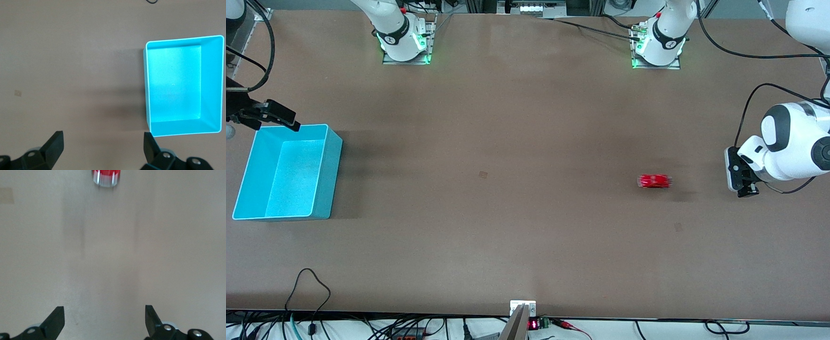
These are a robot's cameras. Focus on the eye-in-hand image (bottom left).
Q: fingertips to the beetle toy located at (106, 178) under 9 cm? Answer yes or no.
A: no
